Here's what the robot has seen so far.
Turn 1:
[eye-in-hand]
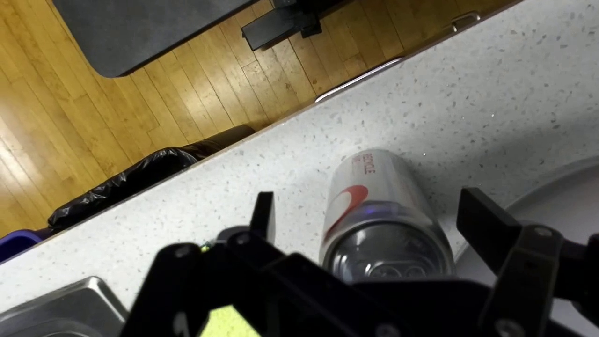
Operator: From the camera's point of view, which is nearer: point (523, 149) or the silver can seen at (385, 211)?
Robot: The silver can seen at (385, 211).
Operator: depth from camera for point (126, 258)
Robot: 289 millimetres.
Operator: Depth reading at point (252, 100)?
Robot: 1120 millimetres.
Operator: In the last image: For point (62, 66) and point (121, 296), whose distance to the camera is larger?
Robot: Point (62, 66).
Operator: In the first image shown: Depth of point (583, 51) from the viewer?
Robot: 204 millimetres.
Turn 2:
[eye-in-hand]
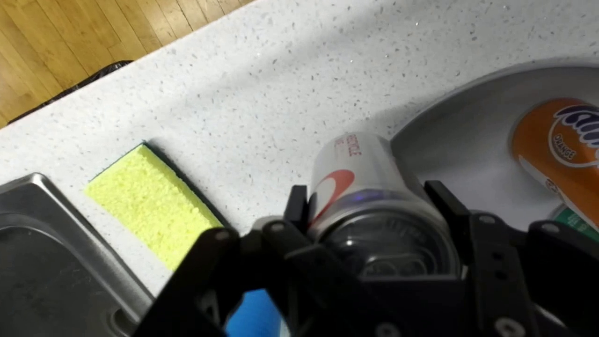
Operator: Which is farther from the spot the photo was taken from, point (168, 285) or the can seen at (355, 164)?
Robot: The can seen at (355, 164).
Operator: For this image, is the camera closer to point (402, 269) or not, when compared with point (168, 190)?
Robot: Yes.
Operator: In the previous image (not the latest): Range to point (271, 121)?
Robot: 1130 millimetres.
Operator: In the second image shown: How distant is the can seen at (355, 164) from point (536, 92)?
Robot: 167 millimetres.
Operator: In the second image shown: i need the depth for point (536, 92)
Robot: 237 millimetres.
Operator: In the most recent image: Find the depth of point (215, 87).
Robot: 257 millimetres.
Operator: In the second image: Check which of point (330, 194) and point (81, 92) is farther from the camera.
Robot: Point (81, 92).
